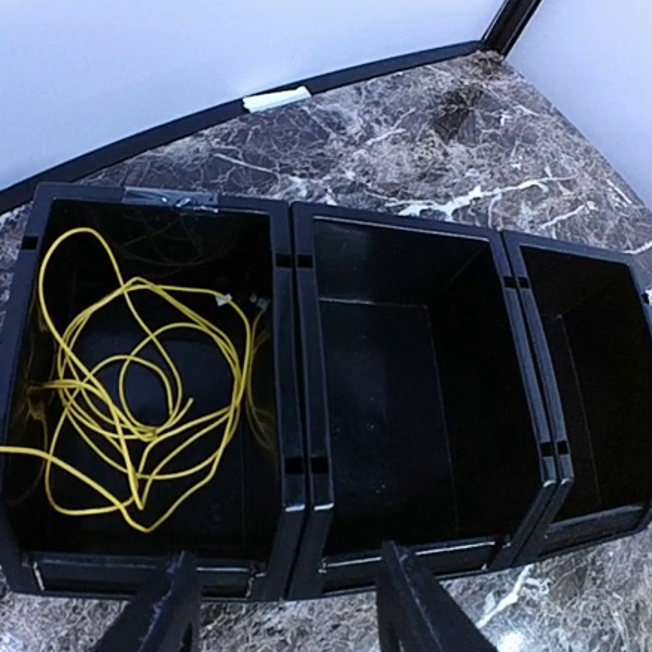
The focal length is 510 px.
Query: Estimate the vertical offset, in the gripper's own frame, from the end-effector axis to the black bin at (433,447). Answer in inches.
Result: It's 4.1 inches down.
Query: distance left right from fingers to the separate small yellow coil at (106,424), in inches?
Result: 3.5 inches to the left, approximately.
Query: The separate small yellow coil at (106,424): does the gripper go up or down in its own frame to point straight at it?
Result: Shift down.
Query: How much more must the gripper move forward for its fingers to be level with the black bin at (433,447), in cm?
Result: Approximately 16.1 centimetres.
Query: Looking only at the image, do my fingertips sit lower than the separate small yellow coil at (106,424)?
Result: Yes.
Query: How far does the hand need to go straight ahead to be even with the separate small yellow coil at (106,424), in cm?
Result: 13.5 centimetres or so.
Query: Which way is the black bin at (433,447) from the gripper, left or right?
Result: I'm going with right.
